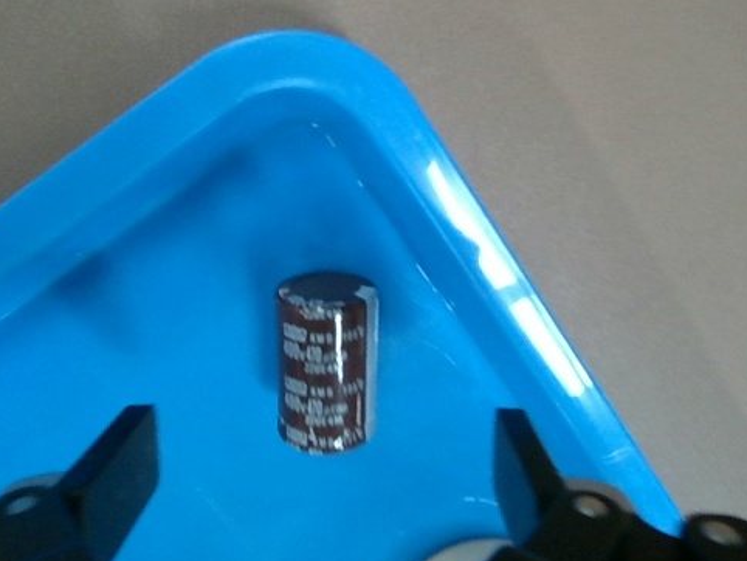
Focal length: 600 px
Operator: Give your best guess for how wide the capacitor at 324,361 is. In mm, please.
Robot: roughly 28mm
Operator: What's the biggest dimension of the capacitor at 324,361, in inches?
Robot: roughly 2.1in
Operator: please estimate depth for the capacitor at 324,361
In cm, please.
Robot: roughly 16.6cm
